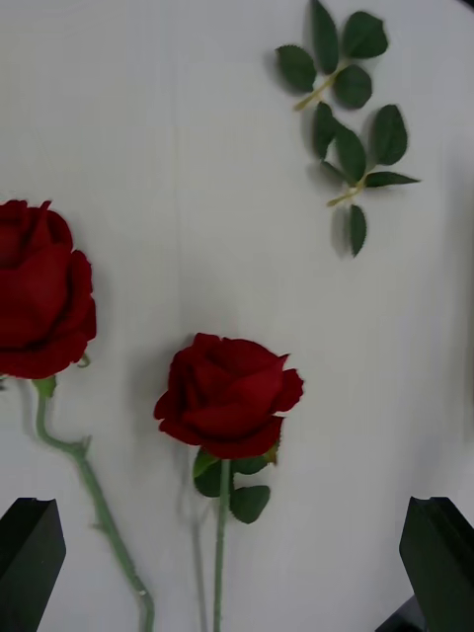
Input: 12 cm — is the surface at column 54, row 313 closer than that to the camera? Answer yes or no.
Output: No.
